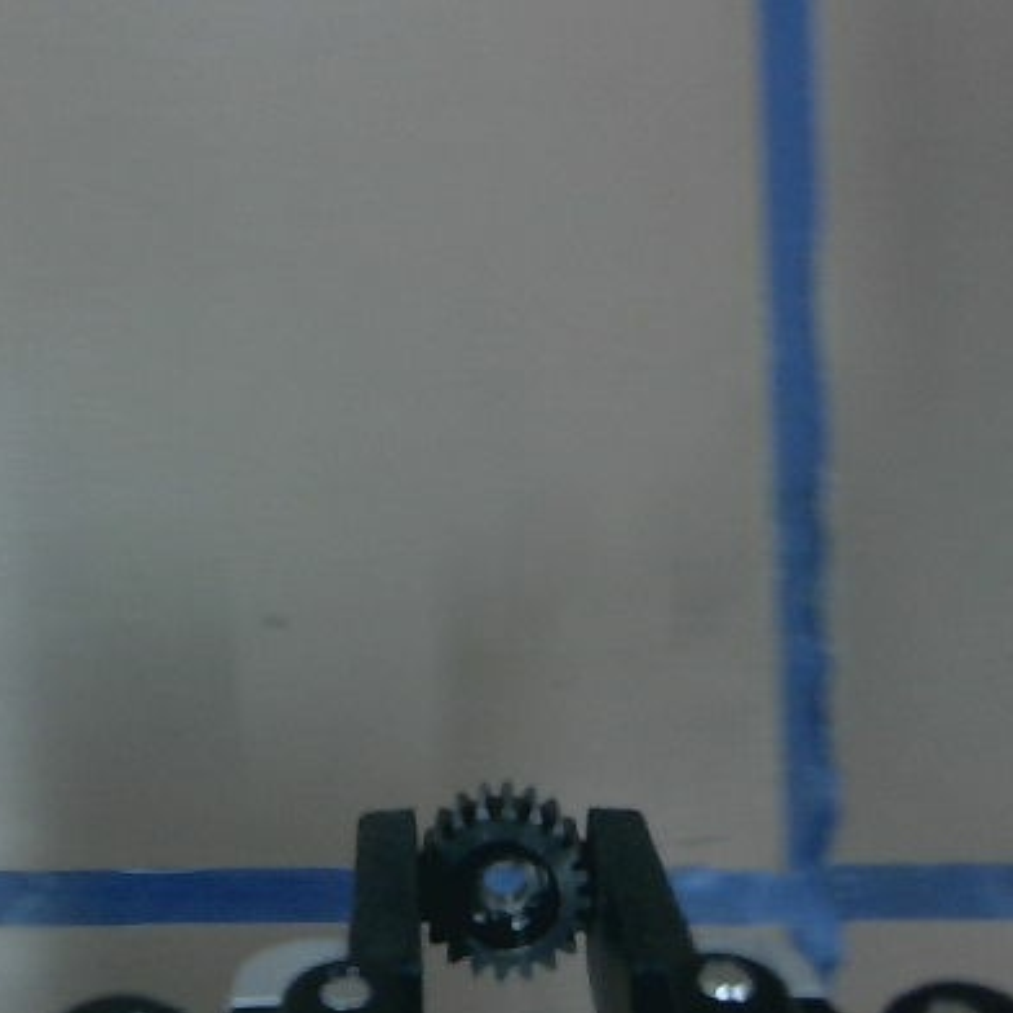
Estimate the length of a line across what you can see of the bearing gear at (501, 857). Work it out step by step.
True span ≈ 2.1 cm
Edges: (495, 793), (513, 970)
Apparent span = sqrt((513 - 495)^2 + (970 - 793)^2) = 178 px
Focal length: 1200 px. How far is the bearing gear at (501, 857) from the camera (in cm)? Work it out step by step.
Depth = focal length * true span / apparent span = 1200 * 2.1 / 178 = 14.2 cm
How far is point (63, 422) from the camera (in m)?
0.224
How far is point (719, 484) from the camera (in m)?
0.218
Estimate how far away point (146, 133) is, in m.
0.220
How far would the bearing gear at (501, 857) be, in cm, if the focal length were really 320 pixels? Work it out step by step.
Depth = focal length * true span / apparent span = 320 * 2.1 / 178 = 3.8 cm
